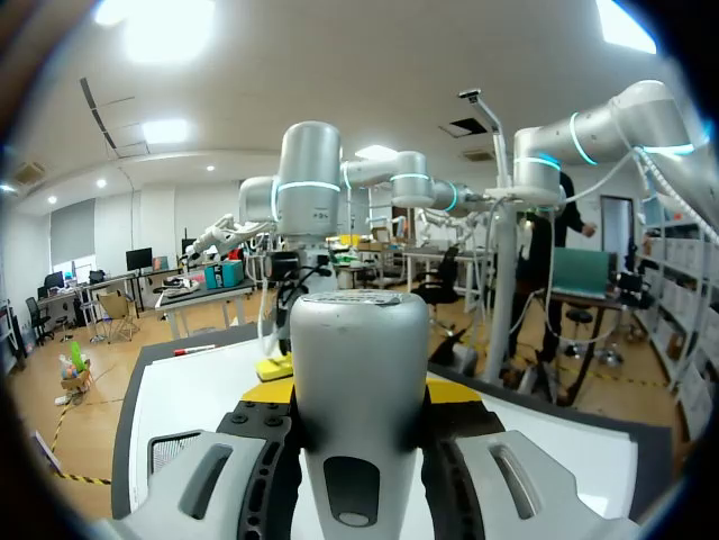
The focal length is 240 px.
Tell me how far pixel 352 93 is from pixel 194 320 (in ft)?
11.35

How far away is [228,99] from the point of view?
66.86 inches

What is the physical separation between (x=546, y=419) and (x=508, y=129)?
3.69 m

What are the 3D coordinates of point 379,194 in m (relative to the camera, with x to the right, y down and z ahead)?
(0.330, -2.030, 5.466)

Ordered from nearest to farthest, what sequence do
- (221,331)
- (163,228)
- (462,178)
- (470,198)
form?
(221,331)
(470,198)
(163,228)
(462,178)

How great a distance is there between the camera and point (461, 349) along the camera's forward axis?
126.9 centimetres

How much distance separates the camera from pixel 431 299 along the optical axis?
223.4 centimetres

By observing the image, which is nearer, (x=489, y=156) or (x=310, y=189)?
(x=310, y=189)

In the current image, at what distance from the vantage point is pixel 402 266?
16.378 ft

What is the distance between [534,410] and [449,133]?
3.75 metres

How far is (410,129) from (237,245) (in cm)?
289.4

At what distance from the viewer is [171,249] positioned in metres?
3.55

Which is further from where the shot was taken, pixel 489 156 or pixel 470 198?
pixel 489 156

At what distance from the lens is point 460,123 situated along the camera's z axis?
101.93 inches

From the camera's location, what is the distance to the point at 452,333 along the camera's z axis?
7.511 ft

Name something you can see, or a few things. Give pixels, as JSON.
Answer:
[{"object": "probe", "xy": [361, 370]}]

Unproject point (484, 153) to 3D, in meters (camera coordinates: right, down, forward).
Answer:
(2.203, -2.309, 3.556)

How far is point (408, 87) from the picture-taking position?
1.87 m
